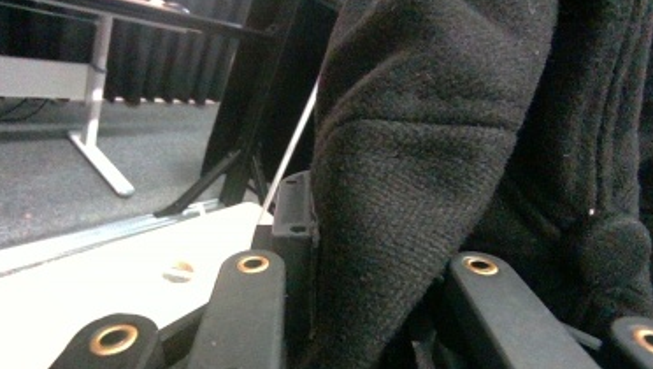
Tell me how far into the scene the spot at pixel 274,58 sits, measured from the camera.
[A] 4.2 feet [B] 2.8 feet
=> [A]
Depth of the spot at pixel 78,134 from the viewer?
[A] 5.5 feet [B] 9.9 feet [C] 18.0 feet
=> [A]
camera to the spot at pixel 167,166 distance pls
[A] 2.0 feet [B] 3.4 feet [C] 9.8 feet [D] 5.8 feet
=> [D]
Find the difference in distance from the camera, the spot at pixel 153,72 versus the spot at pixel 460,108.
[A] 6.7 feet [B] 3.3 feet
=> [A]
The spot at pixel 229,85 and the thick woolly fabric located at 429,159: which is further from the camera?
[A] the thick woolly fabric located at 429,159 [B] the spot at pixel 229,85
=> [B]
At what distance from the camera does the spot at pixel 281,125 appear?
[A] 4.7 feet [B] 12.0 feet [C] 7.5 feet
=> [A]
